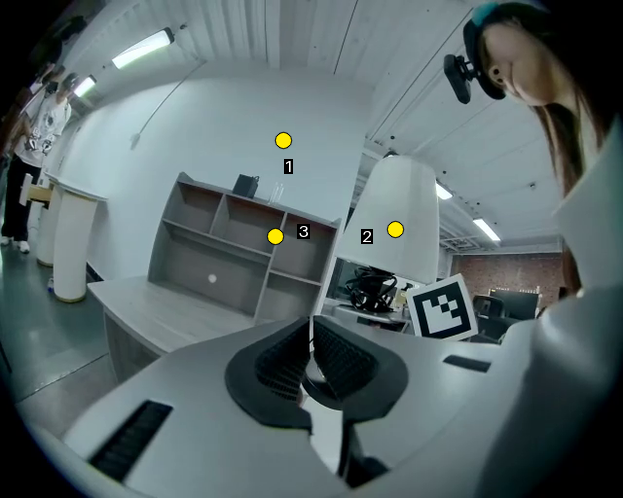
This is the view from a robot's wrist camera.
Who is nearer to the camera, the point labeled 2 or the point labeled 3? point labeled 2
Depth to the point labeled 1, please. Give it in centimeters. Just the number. 80.0
